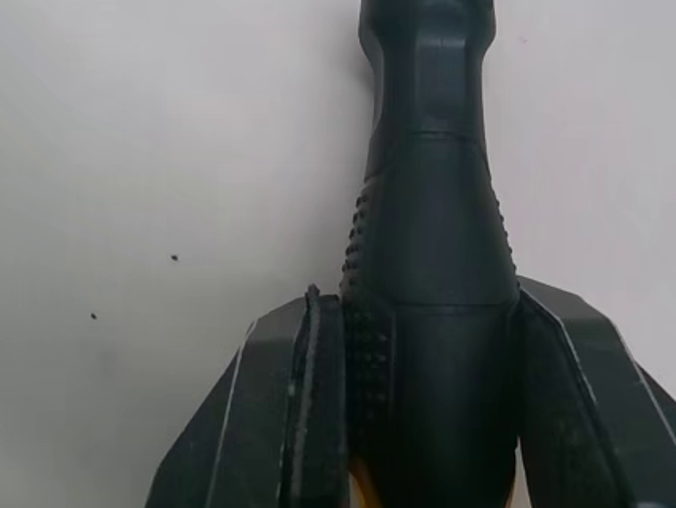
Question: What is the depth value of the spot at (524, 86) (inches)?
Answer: 4.0 in, roughly.

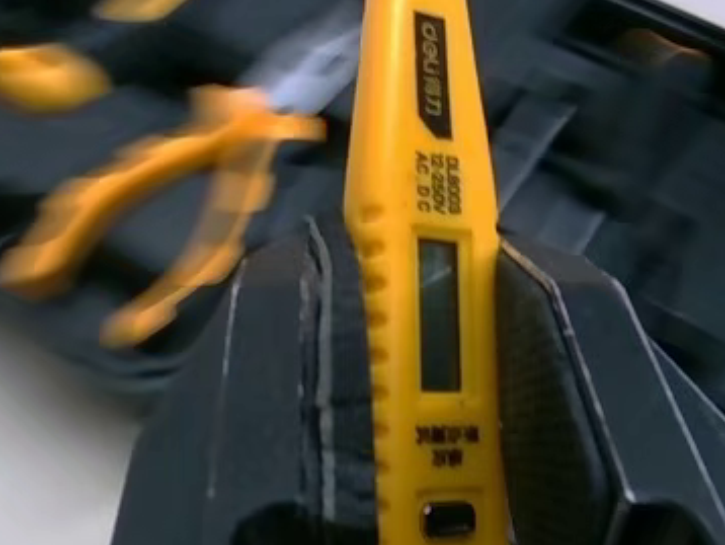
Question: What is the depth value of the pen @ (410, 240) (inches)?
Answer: 3.2 in, roughly.

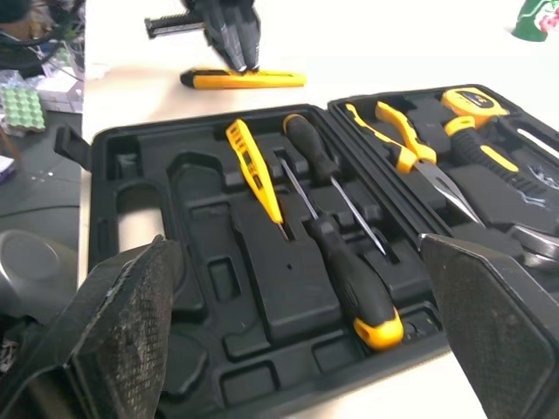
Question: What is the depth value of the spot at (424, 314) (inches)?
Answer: 7.3 in, roughly.

